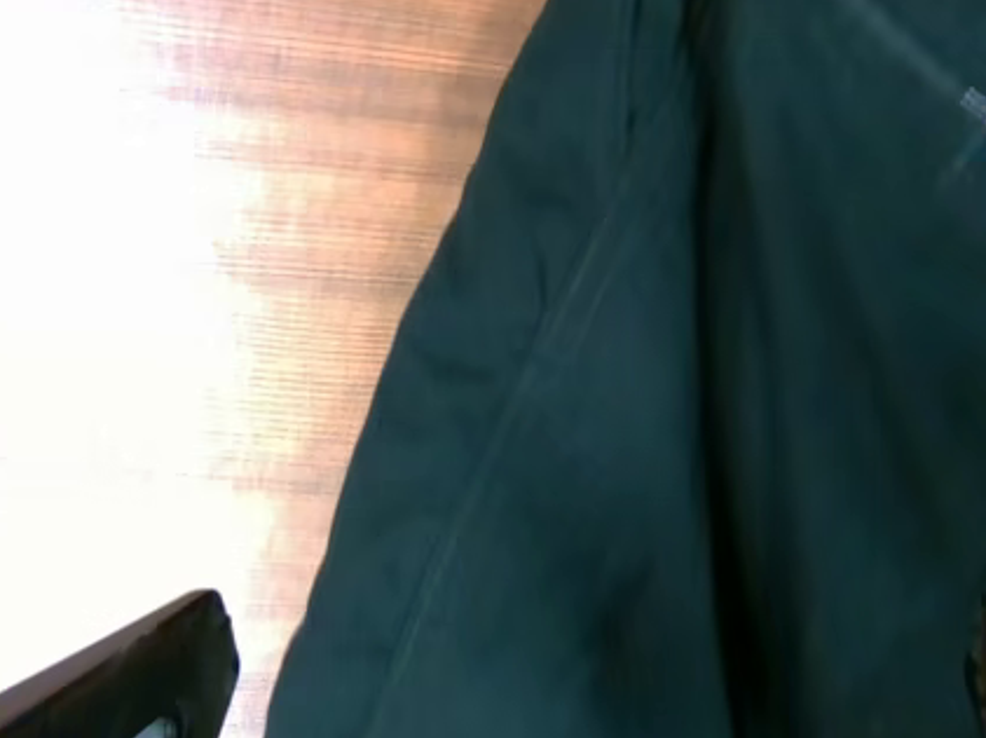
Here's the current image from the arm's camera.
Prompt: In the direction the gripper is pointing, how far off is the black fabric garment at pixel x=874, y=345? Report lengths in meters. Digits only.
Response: 0.115

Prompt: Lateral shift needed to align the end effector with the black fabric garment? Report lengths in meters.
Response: right: 0.072

